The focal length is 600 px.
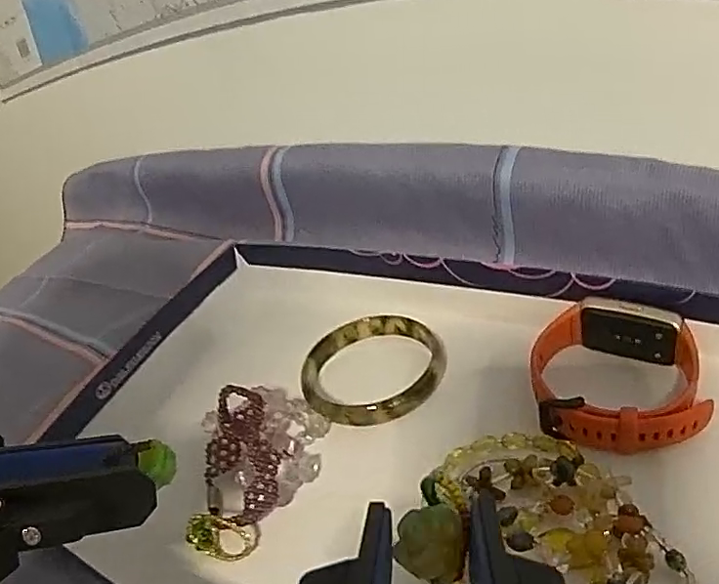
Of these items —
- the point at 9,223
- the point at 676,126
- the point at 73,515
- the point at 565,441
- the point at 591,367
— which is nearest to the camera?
the point at 73,515

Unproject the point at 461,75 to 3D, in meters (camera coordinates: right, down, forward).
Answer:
(0.054, -0.122, 0.317)

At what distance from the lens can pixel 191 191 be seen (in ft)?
1.54

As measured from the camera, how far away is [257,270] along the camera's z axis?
335 millimetres

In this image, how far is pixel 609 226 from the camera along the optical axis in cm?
28.8

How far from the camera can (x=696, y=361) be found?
19.4 centimetres

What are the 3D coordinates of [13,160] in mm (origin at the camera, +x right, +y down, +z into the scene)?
(-474, -192, 708)

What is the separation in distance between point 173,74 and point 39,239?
490 millimetres

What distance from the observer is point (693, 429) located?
7.28 inches

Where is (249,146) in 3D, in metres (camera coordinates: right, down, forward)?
(-0.083, -0.109, 0.435)

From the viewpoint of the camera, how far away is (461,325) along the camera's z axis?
0.27 metres

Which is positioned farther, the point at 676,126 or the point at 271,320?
the point at 271,320

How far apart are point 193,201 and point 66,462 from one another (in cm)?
33.6

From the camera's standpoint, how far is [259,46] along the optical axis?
1.254 feet

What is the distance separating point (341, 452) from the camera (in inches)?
9.01

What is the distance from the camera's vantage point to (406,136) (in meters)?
0.36

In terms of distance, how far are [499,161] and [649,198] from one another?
85 millimetres

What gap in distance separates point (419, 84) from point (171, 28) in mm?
213

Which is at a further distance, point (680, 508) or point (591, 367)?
point (591, 367)

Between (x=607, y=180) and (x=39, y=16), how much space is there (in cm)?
54.6

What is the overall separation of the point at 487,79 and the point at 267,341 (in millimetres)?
183

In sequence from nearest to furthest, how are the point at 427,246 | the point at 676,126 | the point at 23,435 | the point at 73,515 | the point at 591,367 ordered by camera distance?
the point at 73,515, the point at 591,367, the point at 676,126, the point at 23,435, the point at 427,246

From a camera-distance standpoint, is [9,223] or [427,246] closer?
[427,246]
